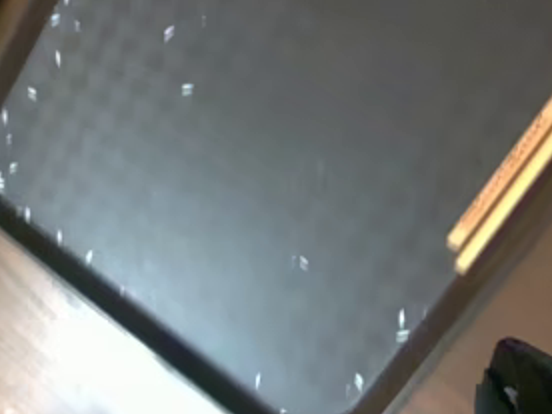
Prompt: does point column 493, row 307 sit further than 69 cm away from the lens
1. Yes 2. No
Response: 2

